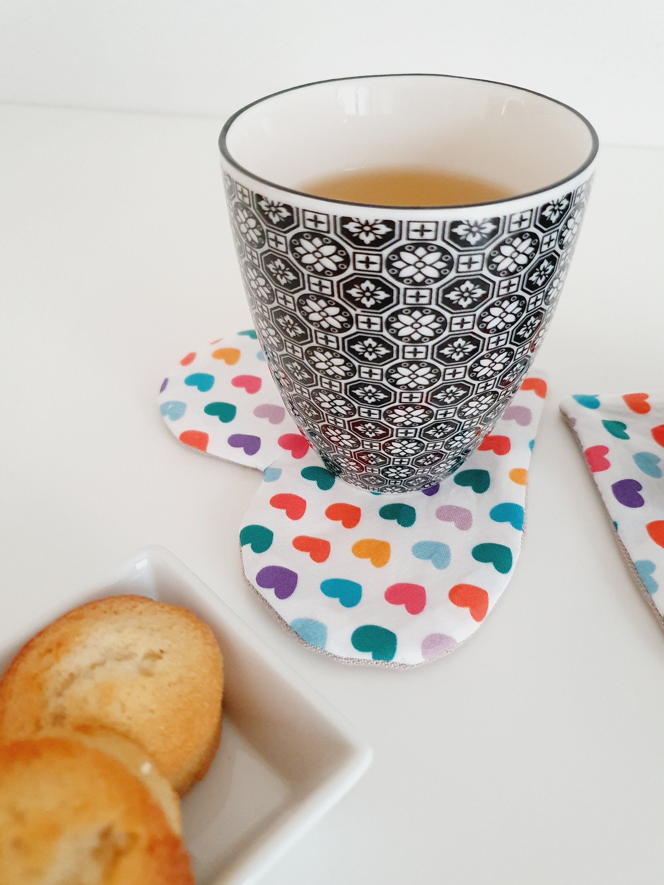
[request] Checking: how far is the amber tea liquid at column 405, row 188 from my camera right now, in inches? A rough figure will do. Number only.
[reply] 10
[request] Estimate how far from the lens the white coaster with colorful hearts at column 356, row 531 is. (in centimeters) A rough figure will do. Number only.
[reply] 24
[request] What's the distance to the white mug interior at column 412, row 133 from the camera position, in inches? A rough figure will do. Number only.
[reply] 10
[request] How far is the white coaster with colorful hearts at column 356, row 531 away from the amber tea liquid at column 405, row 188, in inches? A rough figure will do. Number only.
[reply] 3
